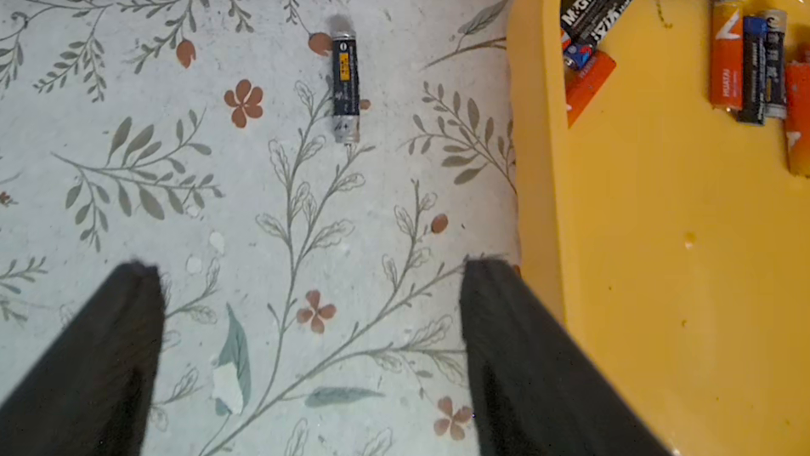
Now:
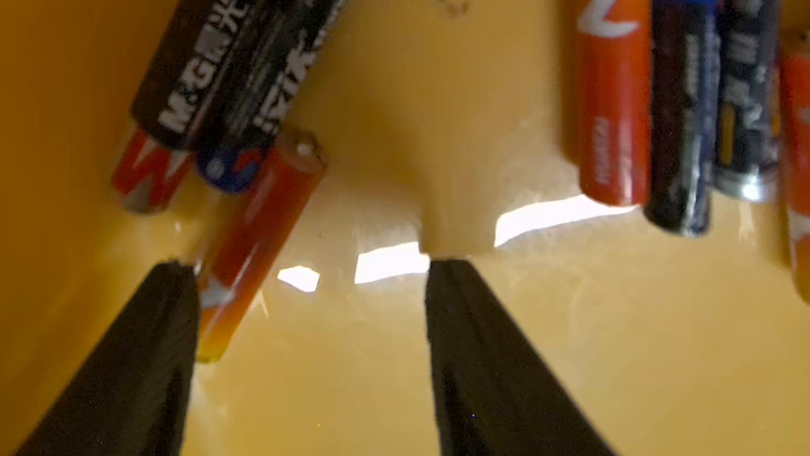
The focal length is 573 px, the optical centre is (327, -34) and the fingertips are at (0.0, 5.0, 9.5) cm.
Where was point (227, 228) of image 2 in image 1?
[570, 76]
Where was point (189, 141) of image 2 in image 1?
[572, 31]
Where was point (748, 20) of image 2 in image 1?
[774, 45]
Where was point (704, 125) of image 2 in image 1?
[759, 77]
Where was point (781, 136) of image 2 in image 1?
[787, 94]
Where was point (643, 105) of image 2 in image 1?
[739, 65]
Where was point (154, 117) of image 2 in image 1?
[561, 16]
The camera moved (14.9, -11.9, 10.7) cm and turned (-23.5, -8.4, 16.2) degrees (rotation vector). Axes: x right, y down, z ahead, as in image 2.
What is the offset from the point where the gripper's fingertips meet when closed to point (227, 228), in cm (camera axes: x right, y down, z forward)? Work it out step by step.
Same point in image 1: (570, 76)
Lens distortion: small
With the camera's turn undone = (570, 76) rotated by (23.5, 8.4, -16.2) degrees = (675, -255)
Parallax in y = -255 - 228 = -483 px
Pixels from centre = -255 - (-34) = -221 px
Depth = (focal length · move down - pixels from centre · move ahead) / parallax = (573 · (-11.9) - (-221) · 10.7) / (-483) = (-6818.7 - (-2364.7)) / (-483) = -4454 / (-483) = 9.2 cm
Right of the camera ≈ -1.6 cm
Down from the camera ≈ 4.0 cm
From the fingertips = (right, down, depth) - fingertips = (-1.6, 4.0, 9.2) - (0.0, 5.0, 9.5) = (-1.6, -1.0, -0.3) cm
Between the fingers? maybe
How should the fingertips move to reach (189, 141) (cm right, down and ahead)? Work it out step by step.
Same point in image 1: (572, 31)
Lens distortion: small
With the camera's turn undone = (572, 31) rotated by (23.5, 8.4, -16.2) degrees = (674, -309)
Parallax in x = 674 - 189 = 485 px
Pixels from centre = 674 - 327 = 347 px
Depth = (focal length · move right - pixels from centre · move ahead) / parallax = (573 · 14.9 - 347 · 10.7) / 485 = (8537.7 - 3712.9) / 485 = 4824.8 / 485 = 9.9 cm
Right of the camera ≈ -2.4 cm
Down from the camera ≈ 2.8 cm
From the fingertips = (right, down, depth) - fingertips = (-2.4, 2.8, 9.9) - (0.0, 5.0, 9.5) = (-2.4, -2.2, 0.4) cm
Between the fingers? maybe
